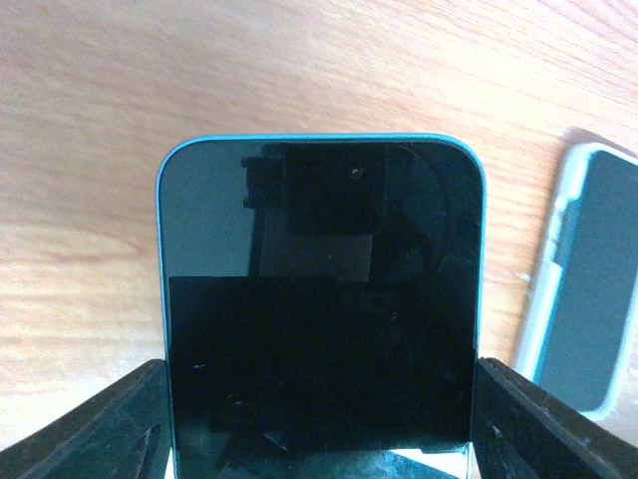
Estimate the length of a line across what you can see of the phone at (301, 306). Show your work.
Actual span ≈ 7.0 cm
Opposite edges: (163, 307), (477, 305)
Span in the image = √((477 - 163)² + (307 - 305)²) = 314 px
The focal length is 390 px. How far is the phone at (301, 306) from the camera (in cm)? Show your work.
Distance = focal length · actual span / span in the image = 390 · 7.0 / 314 = 8.7 cm
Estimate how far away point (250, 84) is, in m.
0.15
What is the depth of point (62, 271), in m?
0.14
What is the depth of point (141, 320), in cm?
14.6
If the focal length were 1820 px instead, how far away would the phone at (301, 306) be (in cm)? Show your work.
Distance = focal length · actual span / span in the image = 1820 · 7.0 / 314 = 40.6 cm
